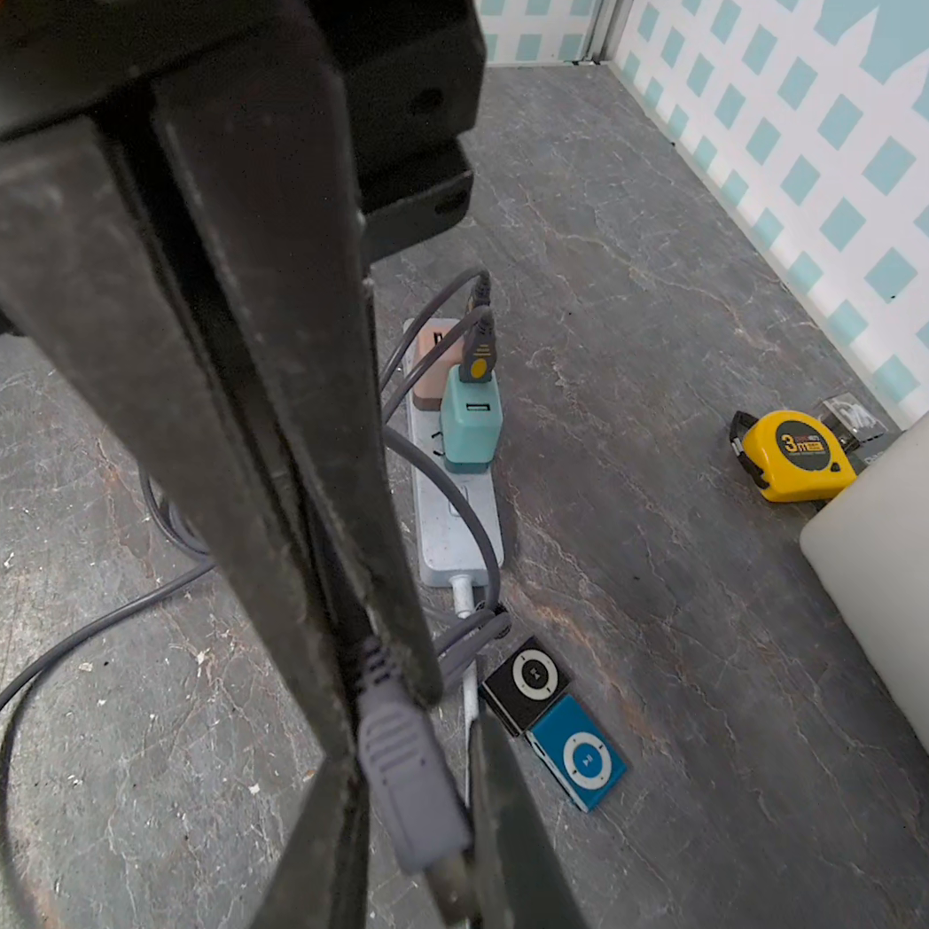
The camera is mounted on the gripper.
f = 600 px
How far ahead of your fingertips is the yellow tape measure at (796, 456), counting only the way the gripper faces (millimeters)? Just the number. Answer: 270
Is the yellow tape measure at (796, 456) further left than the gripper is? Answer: No
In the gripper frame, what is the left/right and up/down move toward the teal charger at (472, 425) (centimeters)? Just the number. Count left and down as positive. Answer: -3.3, 4.3
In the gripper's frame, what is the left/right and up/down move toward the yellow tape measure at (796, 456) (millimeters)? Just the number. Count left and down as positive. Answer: -243, 86
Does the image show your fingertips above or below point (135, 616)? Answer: Below
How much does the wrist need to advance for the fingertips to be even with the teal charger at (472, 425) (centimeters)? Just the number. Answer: 21.9
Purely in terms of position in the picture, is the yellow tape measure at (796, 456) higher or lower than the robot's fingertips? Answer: Higher
